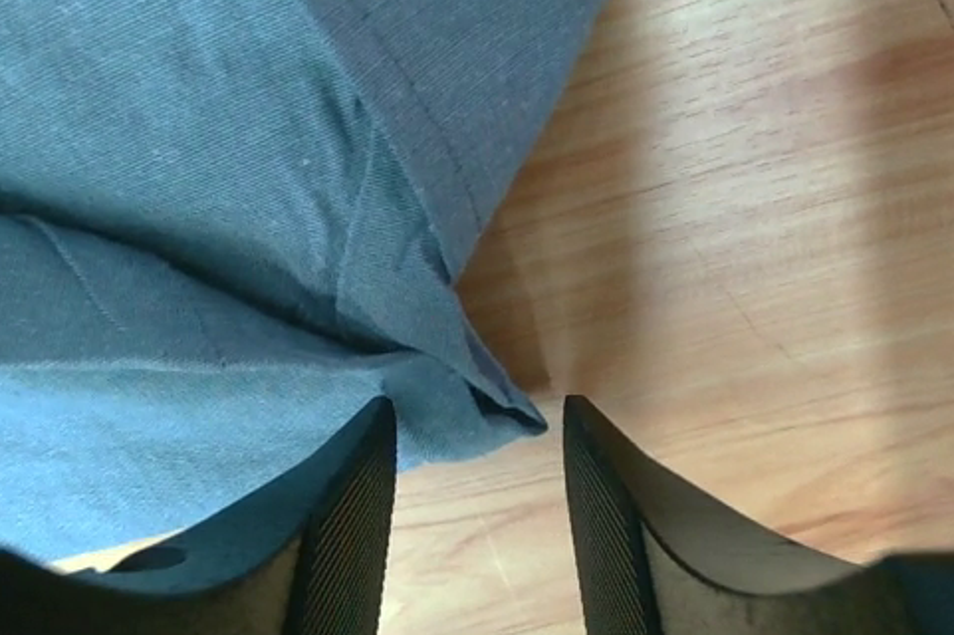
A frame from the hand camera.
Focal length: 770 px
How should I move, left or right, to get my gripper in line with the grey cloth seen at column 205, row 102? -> left
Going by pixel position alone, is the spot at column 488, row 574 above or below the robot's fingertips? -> below
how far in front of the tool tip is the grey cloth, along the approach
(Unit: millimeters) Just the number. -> 27
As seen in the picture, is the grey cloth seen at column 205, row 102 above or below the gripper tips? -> above
